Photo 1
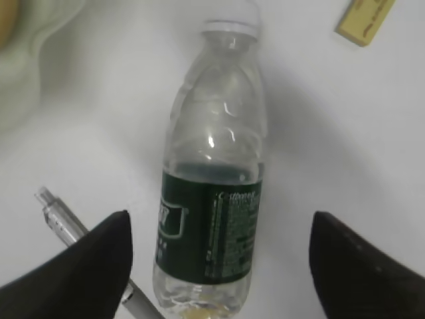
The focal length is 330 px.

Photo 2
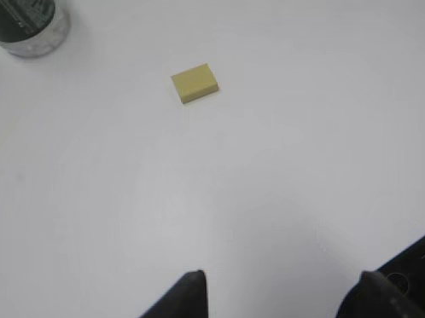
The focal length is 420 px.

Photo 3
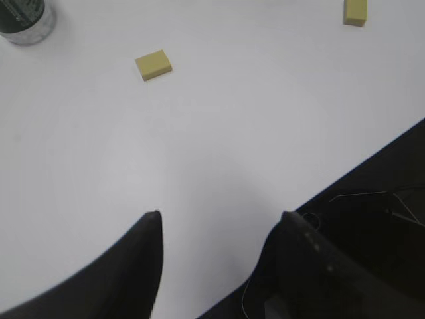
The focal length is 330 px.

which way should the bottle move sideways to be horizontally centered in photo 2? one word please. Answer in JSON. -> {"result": "right"}
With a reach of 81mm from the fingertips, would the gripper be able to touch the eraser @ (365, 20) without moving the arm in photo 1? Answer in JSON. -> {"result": false}
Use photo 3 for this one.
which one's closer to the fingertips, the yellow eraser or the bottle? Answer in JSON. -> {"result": "yellow eraser"}
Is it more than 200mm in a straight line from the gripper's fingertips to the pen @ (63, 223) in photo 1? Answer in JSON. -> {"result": false}
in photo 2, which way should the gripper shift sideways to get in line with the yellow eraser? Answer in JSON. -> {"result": "left"}
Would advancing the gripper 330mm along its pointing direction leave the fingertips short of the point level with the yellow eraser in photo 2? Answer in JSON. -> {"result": false}
